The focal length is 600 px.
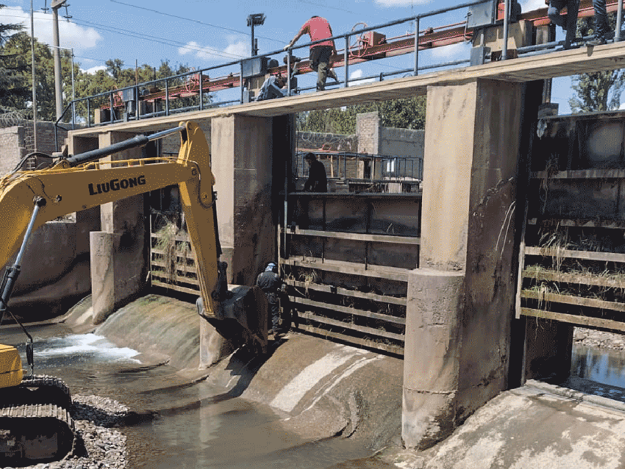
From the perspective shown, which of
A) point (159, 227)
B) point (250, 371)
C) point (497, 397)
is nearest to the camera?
point (497, 397)

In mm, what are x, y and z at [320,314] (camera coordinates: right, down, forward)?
(164, 1591, 11961)

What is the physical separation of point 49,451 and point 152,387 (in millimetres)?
3825

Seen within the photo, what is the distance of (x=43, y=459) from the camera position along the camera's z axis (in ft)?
25.1

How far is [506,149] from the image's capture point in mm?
8212

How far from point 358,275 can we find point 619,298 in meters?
4.61

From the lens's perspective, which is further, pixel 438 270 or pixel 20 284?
pixel 20 284

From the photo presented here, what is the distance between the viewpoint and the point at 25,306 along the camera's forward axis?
56.5 feet

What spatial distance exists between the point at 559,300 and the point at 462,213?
176 centimetres

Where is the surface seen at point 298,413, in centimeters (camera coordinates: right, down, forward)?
(-24, 293, 985)

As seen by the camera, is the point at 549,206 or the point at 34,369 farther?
the point at 34,369

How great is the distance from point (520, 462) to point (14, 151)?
21100 mm

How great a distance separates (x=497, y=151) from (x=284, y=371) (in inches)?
214

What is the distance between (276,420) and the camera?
976 centimetres

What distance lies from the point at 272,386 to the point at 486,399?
3.85 m

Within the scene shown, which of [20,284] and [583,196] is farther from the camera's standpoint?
[20,284]

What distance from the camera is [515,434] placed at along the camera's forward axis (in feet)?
25.0

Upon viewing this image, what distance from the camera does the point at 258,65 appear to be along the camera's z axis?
12527 mm

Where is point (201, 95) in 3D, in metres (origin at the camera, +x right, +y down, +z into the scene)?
(-2.47, -3.10, 13.33)

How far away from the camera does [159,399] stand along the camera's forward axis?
35.4 feet

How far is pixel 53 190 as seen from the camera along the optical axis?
8.44 meters

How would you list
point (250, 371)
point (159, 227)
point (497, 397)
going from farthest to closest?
point (159, 227) > point (250, 371) > point (497, 397)

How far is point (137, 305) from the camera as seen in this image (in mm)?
16275
